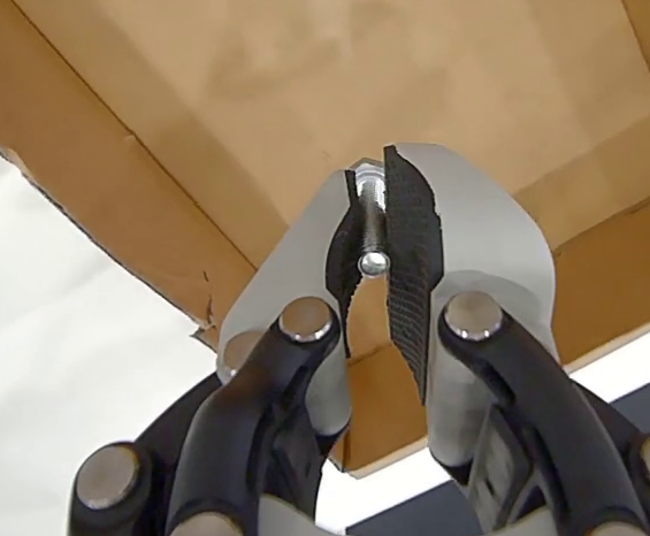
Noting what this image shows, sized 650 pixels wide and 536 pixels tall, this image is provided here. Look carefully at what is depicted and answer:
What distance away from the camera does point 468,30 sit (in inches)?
8.16

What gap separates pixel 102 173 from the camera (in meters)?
0.21

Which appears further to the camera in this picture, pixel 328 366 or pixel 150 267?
pixel 150 267

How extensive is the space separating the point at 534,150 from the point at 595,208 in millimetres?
47

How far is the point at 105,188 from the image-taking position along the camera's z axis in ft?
0.69

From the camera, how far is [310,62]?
219mm

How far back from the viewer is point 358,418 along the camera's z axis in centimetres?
27.2

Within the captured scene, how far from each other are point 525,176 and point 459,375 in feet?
0.59

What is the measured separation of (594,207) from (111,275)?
233 millimetres

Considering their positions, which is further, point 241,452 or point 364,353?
point 364,353

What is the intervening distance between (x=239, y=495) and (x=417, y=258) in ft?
0.18

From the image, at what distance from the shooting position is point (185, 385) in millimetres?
329

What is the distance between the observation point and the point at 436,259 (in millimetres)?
98

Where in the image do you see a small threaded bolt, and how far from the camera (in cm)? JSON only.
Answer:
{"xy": [373, 206], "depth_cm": 12.6}

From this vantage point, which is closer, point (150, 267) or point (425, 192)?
point (425, 192)

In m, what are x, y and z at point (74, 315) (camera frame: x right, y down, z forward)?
(-0.124, 0.022, 0.302)

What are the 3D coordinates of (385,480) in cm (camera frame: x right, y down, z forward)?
(3.6, 13.4, 37.1)

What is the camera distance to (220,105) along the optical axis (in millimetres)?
230
